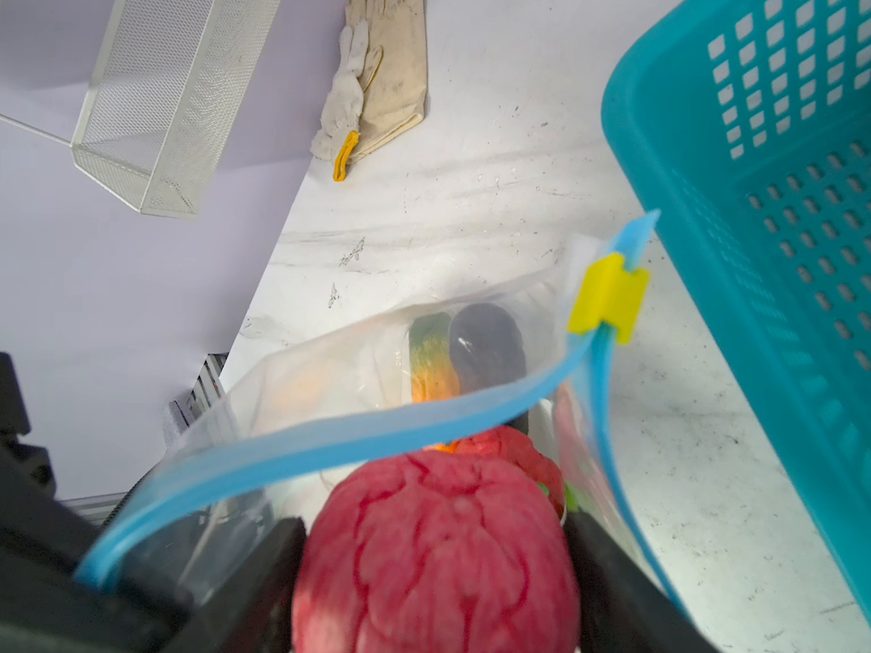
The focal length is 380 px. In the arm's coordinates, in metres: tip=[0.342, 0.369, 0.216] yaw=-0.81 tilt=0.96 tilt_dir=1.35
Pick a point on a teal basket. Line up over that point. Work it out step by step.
Teal basket: at (794, 123)
Spot straight below the gripper: (425, 533)
Gap right in the picture ~ 0.114 m
Gap up in the picture ~ 0.168 m
Picture right, in the arm's axes = (cos(yaw), sin(yaw)) = (cos(-0.81), sin(-0.81)) = (0.689, -0.724)
Picture up, in the arm's axes = (-sin(yaw), cos(yaw)) = (0.724, 0.689)
Move = gap right * picture right + gap up * picture up = 0.114 * (0.689, -0.724) + 0.168 * (0.724, 0.689) = (0.200, 0.033) m
New position = tip + move = (0.342, 0.369) + (0.200, 0.033) = (0.542, 0.402) m
Distance to move = sqrt(0.200**2 + 0.033**2) = 0.203 m
Lined up before the move (within 0.02 m)? 0.203 >= 0.02, so no
